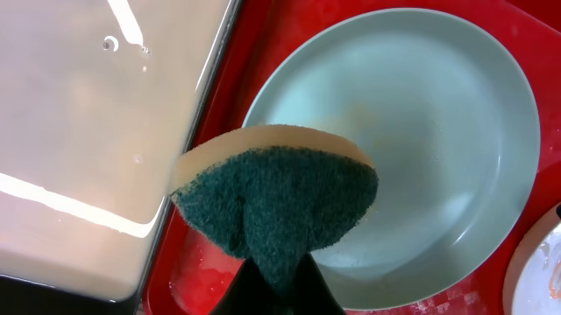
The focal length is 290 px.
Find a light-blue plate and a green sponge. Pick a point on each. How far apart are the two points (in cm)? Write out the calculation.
Light-blue plate: pixel (404, 81), depth ≈ 16.9 cm
Green sponge: pixel (275, 202), depth ≈ 7.6 cm
Gap in the image plane ≈ 9.5 cm
Depth gap = 16.9 - 7.6 = 9.3 cm
Distance = √(gap in the image plane² + depth gap²) = √(9.5² + 9.3²) = 13.3 cm
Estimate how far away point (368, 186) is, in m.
0.084
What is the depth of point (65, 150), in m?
0.163
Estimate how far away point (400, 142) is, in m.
0.181
